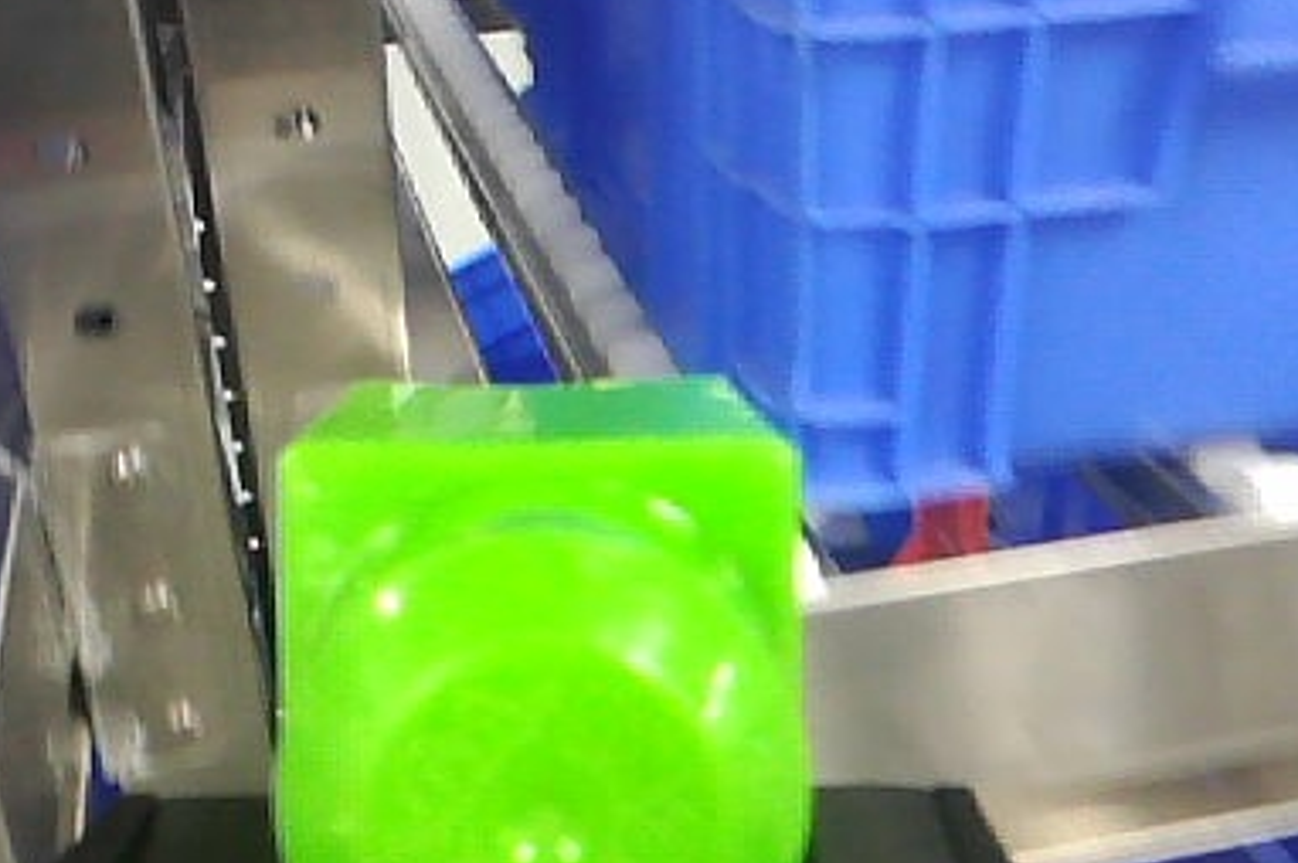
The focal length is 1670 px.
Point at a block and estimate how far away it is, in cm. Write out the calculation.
Location: (538, 708)
Opposite edges: (280, 846), (807, 846)
Size in pixels = 807 - 280 = 527 px
Physical size ≈ 3.0 cm
Distance from the camera = focal length * physical size / size in pixels = 1670 * 3.0 / 527 = 9.5 cm
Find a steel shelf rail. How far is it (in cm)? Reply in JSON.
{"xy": [1235, 654], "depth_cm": 46.4}
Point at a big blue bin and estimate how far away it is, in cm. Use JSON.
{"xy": [1099, 62], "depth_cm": 40.8}
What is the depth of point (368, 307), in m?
0.481
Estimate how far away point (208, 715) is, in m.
0.525
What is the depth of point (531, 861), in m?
0.092
